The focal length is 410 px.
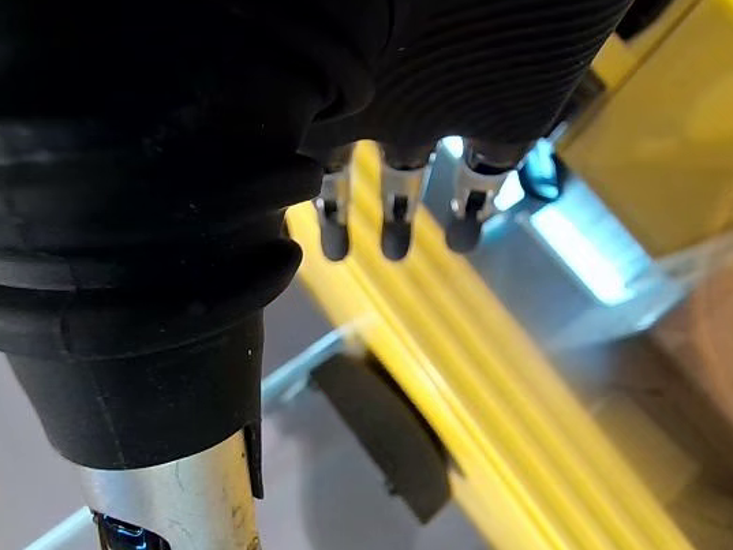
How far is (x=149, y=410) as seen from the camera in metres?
0.063

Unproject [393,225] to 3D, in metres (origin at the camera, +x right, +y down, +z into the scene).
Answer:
(0.011, -0.020, 0.175)

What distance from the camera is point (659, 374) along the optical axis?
42.6cm

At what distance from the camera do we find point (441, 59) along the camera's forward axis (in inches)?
3.01

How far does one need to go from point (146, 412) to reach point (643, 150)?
0.630 m

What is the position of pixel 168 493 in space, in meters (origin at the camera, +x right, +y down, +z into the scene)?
(-0.037, 0.040, 0.072)

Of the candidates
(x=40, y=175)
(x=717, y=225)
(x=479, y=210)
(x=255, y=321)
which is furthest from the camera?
(x=717, y=225)

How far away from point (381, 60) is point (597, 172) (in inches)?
25.66

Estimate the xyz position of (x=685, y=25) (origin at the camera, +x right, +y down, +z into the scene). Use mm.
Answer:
(304, -237, 423)

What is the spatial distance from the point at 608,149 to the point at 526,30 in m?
0.601

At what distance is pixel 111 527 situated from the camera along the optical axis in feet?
0.238

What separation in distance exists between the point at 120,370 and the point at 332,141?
0.229 feet

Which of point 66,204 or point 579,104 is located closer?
point 66,204

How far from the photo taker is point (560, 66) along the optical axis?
8.5 cm

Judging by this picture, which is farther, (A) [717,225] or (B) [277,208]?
(A) [717,225]

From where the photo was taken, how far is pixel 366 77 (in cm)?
6.7

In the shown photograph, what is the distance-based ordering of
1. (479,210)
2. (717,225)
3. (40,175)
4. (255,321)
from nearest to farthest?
1. (40,175)
2. (255,321)
3. (479,210)
4. (717,225)

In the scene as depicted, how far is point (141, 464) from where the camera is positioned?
2.66 inches

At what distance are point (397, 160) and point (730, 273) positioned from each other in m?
0.487

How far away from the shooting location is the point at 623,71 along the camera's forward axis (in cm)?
50.0

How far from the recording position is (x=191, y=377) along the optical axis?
64 millimetres

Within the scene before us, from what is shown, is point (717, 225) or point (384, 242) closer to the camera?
point (384, 242)
